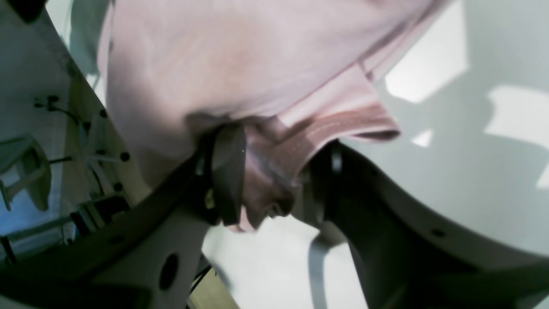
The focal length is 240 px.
Q1. Depth estimate for pixel (394, 241), please.
A1. ~0.060m

Q2. i need the depth for pixel (369, 254)
A2. ~0.071m

Q3. Distance of pixel (366, 230) from the lens?
A3. ~0.071m

Q4. Give me the depth of pixel (223, 152).
A4. ~0.084m

